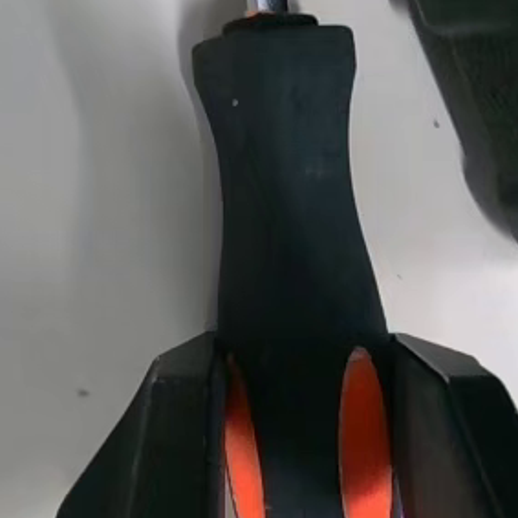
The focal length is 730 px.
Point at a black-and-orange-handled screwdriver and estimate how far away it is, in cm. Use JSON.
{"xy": [302, 319], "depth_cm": 8.8}
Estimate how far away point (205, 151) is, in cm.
8.7
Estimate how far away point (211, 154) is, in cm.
8.7
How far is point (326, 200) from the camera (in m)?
0.086
